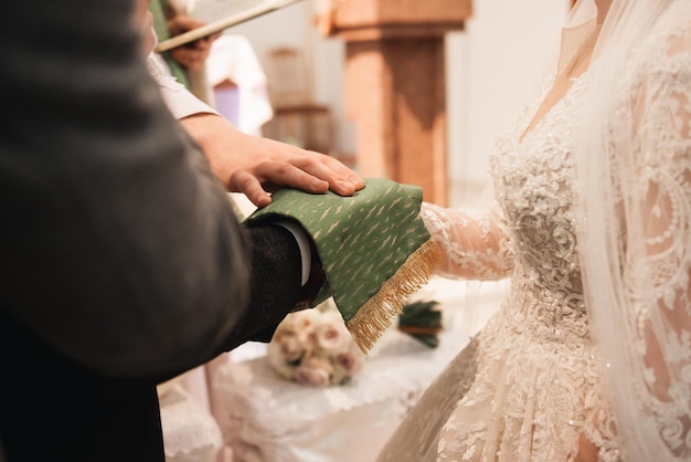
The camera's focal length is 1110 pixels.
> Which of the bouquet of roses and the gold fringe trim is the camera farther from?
bouquet of roses
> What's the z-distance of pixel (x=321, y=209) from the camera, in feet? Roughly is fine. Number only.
4
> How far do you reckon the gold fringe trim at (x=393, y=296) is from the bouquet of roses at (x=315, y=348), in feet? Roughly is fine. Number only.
3
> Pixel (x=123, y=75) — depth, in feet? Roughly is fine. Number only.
3
